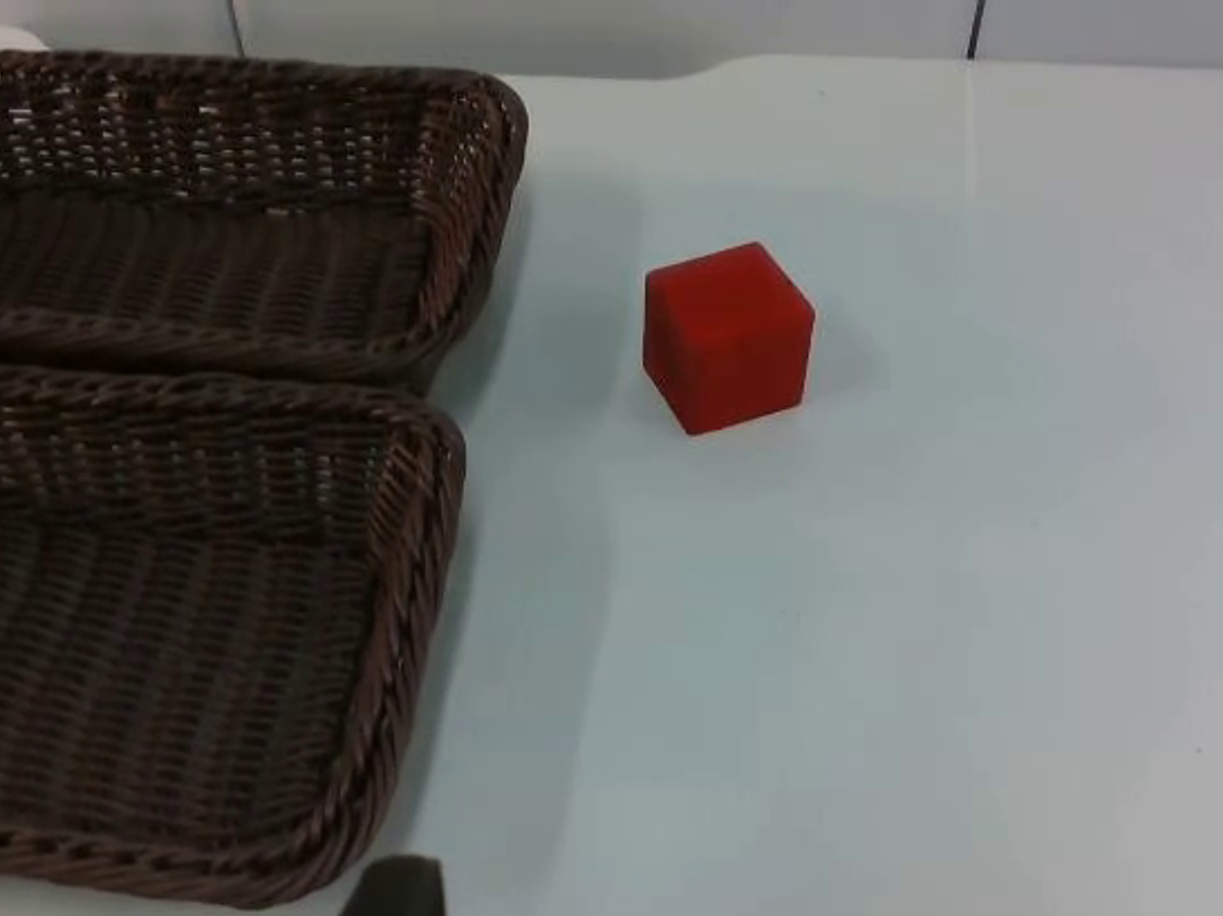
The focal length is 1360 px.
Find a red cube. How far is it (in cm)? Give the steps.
Location: (726, 319)
Opposite edges: (643, 360), (814, 315)
Size in pixels = √((814 − 643)² + (360 − 315)²) = 177 px
Real size ≈ 7.3 cm
Depth = focal length × real size / size in pixels = 1360 × 7.3 / 177 = 56.1 cm
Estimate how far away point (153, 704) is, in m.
0.46
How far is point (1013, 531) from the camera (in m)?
0.50
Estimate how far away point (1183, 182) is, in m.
0.63
